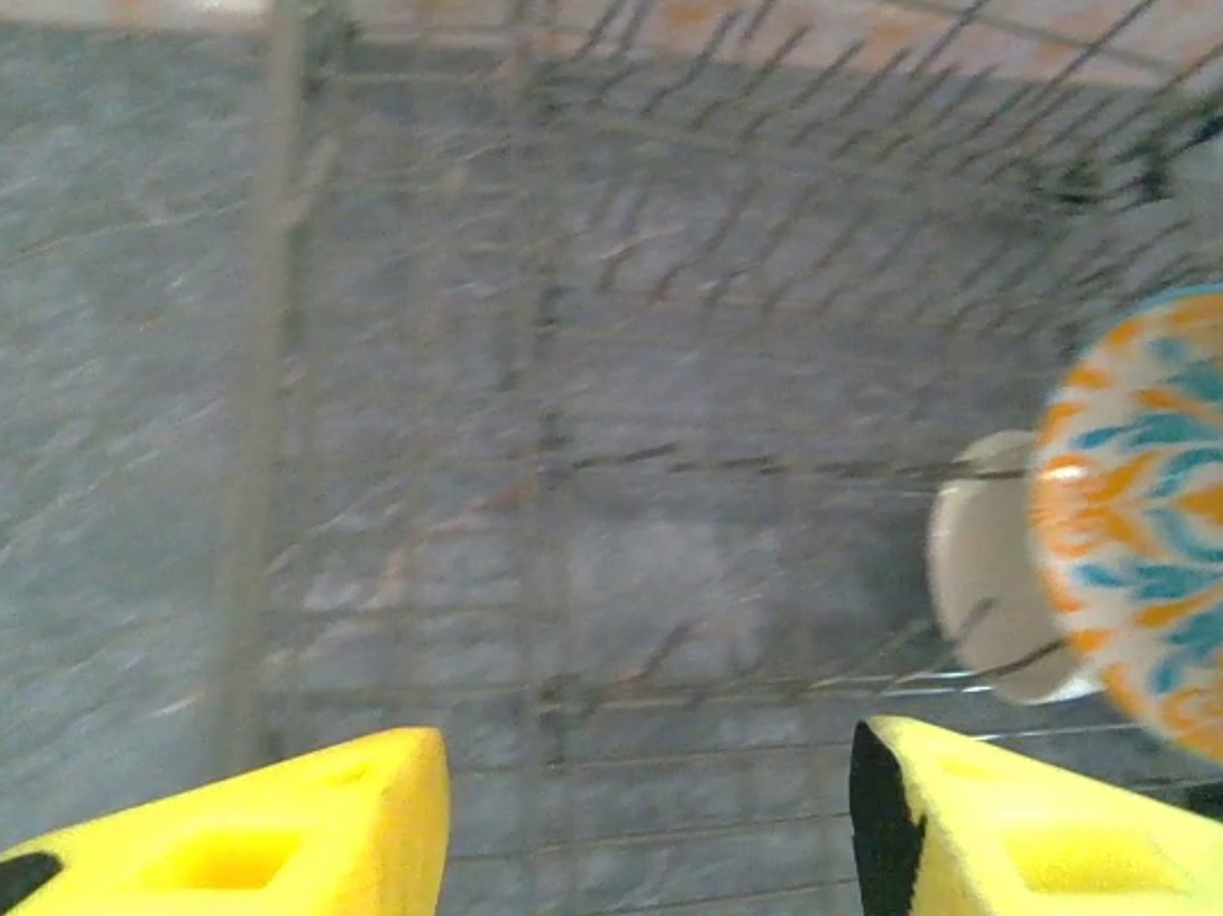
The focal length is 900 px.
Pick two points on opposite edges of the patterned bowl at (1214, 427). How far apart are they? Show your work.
Actual span ≈ 11.9 cm
Edge pixels: (1205, 287), (1205, 756)
Span in the image = 756 − 287 = 469 px
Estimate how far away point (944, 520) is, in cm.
43.4
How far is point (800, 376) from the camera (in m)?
0.49
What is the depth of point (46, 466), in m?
0.35
